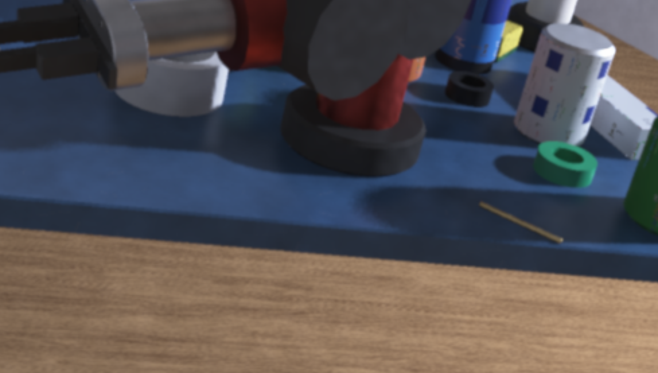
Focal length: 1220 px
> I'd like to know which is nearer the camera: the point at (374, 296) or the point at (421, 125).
point at (421, 125)
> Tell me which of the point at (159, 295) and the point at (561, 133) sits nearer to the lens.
point at (561, 133)
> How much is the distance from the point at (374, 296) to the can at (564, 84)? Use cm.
133
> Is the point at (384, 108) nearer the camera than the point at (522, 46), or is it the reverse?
point at (384, 108)
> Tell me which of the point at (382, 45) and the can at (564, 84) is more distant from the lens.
can at (564, 84)
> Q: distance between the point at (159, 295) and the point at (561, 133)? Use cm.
126
